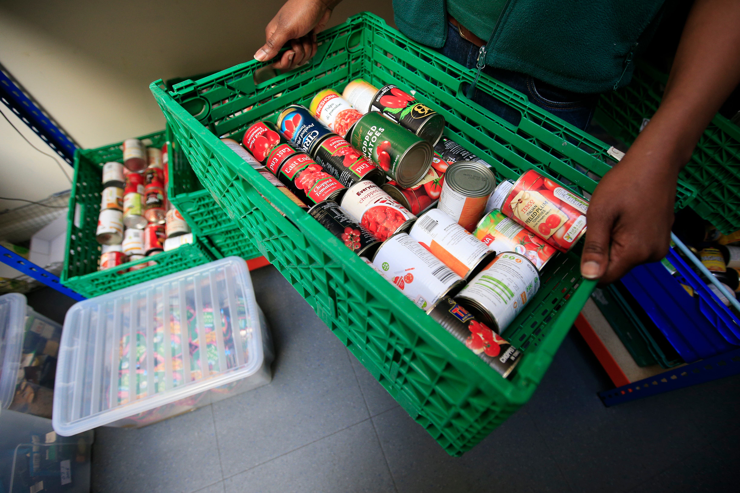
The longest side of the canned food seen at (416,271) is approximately 3.9 inches.
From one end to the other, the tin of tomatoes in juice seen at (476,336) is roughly 4.3 inches.
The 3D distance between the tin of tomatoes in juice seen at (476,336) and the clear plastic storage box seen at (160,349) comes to 22.3 inches.
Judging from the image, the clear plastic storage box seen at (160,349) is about 15.6 inches long.
